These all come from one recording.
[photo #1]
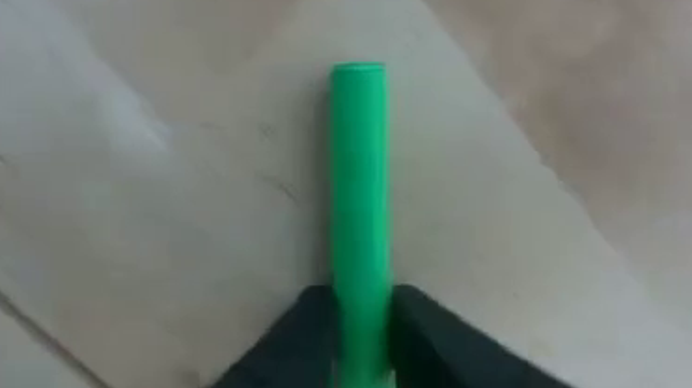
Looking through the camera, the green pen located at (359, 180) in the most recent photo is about 92 millimeters away.
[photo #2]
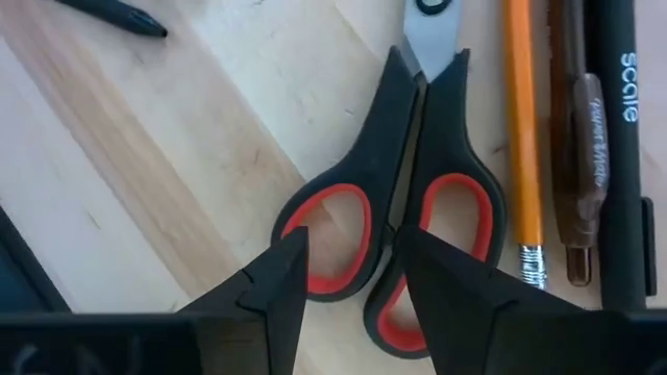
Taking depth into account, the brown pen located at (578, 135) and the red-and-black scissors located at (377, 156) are 52 millimeters apart.
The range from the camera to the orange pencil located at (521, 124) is 91 millimeters.
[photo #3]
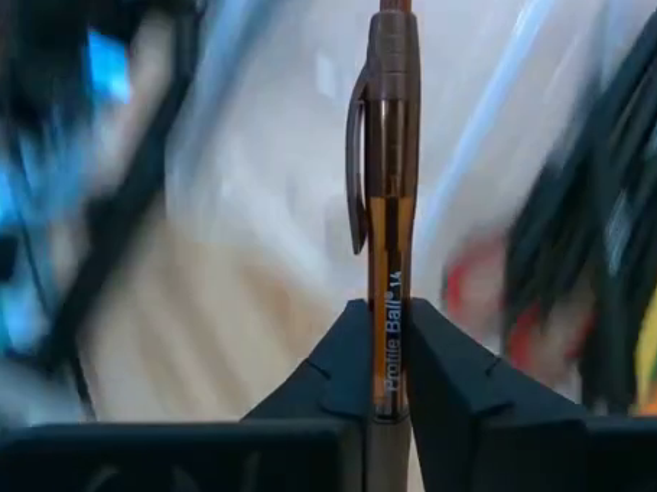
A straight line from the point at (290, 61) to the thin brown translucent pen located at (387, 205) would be 282 millimeters long.
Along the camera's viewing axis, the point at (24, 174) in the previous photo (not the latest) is 139 millimeters out.
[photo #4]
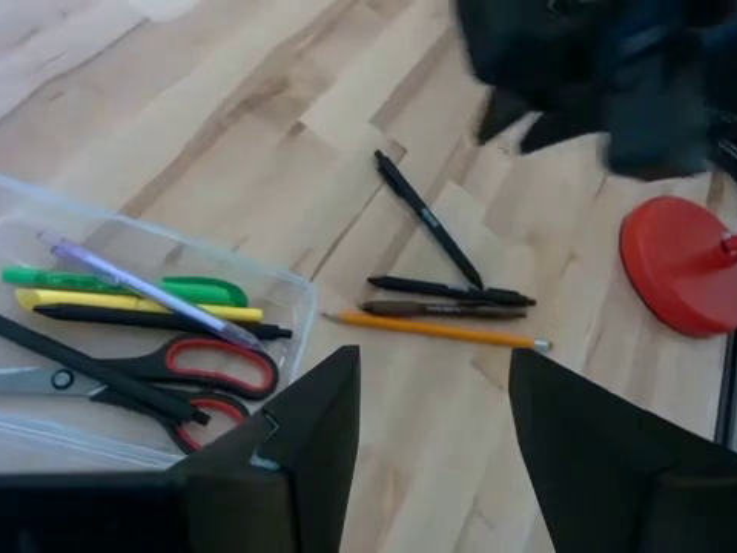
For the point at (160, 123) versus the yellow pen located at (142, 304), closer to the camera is the yellow pen located at (142, 304).
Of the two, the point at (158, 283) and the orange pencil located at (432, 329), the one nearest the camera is the point at (158, 283).
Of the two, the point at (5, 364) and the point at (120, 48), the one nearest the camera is the point at (5, 364).
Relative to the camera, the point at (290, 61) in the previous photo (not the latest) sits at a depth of 345 millimeters.
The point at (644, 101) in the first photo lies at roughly 100 millimeters from the camera.
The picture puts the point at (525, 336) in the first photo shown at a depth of 108 millimeters.
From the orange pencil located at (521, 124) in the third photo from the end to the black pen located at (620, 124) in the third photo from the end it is 22 millimeters.
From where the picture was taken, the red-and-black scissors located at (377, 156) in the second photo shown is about 100 millimeters away.
